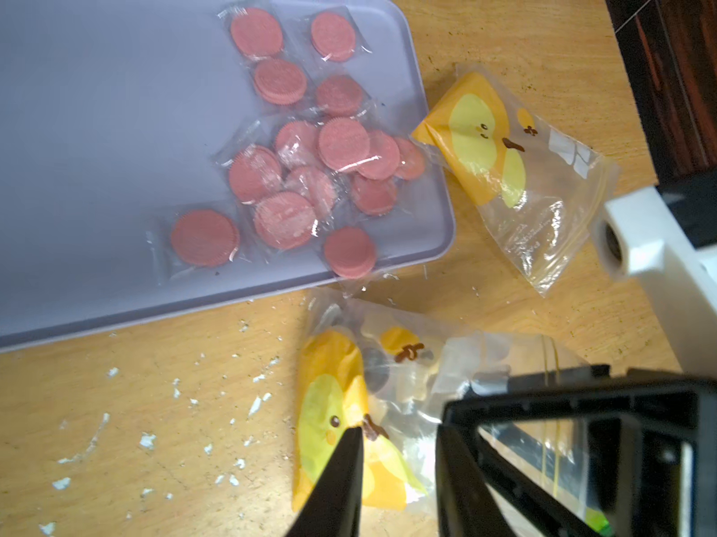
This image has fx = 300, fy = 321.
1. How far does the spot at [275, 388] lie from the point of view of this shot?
Close to 10.2 in.
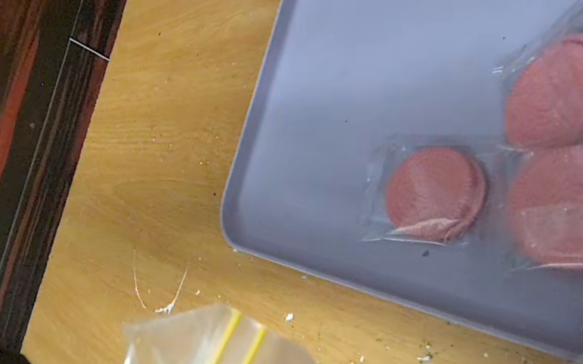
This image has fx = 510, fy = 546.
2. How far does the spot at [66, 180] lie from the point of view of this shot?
Close to 28.8 in.
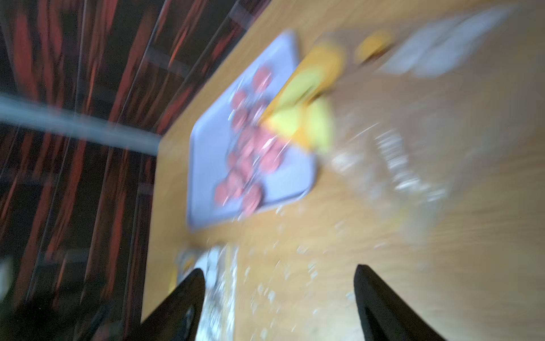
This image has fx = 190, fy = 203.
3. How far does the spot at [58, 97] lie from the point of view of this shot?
Close to 23.5 in.
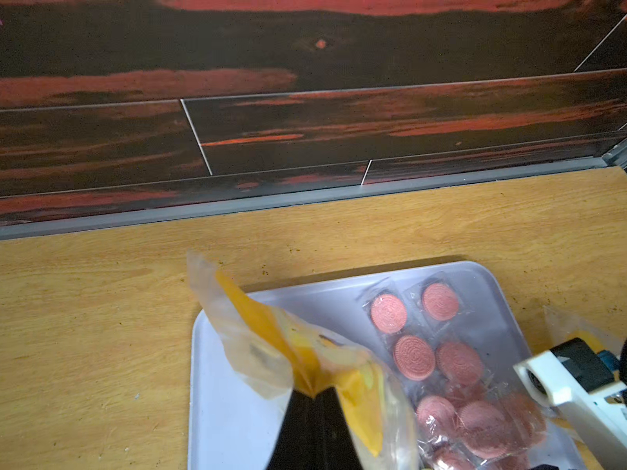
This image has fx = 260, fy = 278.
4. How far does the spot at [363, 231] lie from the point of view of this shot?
Close to 14.9 in.
